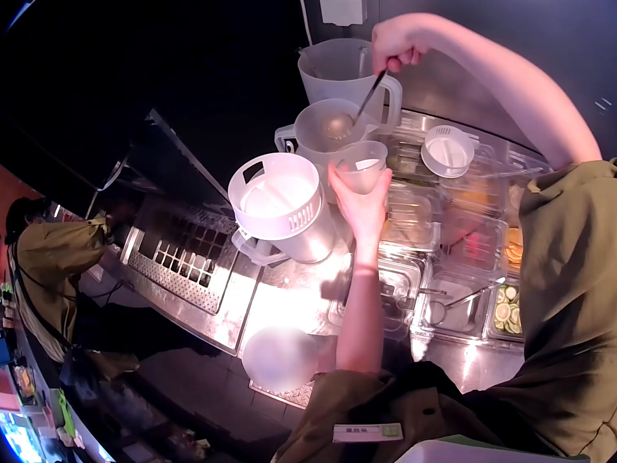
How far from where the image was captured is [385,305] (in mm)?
496

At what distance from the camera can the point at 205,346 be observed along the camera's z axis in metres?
1.12

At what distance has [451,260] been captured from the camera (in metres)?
0.50

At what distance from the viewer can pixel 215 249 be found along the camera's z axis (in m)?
0.64

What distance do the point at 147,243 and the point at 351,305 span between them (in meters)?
0.68

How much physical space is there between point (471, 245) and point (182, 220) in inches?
31.74

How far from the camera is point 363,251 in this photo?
0.34 meters

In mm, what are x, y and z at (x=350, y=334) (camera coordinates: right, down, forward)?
(58, 147, 336)

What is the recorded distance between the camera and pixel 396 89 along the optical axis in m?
0.40

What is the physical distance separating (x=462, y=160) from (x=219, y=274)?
2.242ft

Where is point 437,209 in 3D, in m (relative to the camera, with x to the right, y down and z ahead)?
(0.296, -0.052, 0.525)

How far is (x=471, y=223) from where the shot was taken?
522 millimetres

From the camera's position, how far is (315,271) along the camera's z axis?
57.3 cm

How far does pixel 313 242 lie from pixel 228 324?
11.75 inches

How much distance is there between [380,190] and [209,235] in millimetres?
500

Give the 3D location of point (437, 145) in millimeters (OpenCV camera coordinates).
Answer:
(317, -217, 543)

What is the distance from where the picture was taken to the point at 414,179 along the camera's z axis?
0.64 m
